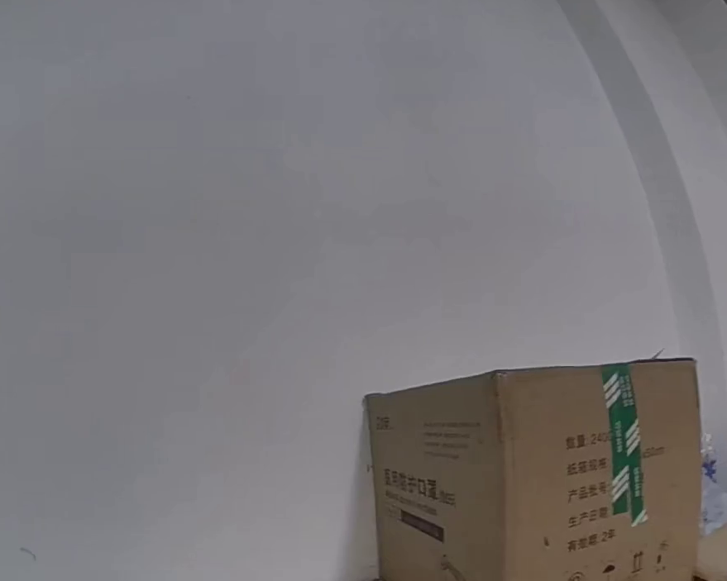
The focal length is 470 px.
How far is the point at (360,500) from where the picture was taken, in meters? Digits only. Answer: 1.151
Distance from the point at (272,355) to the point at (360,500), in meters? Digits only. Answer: 0.449
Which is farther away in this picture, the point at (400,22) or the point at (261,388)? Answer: point at (400,22)
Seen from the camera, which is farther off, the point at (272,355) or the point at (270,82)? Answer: point at (270,82)
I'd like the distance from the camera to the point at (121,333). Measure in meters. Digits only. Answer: 1.070
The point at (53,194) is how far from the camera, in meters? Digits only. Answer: 1.116
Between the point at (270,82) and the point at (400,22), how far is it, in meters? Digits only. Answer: 0.660
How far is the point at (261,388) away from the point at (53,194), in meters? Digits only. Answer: 0.809
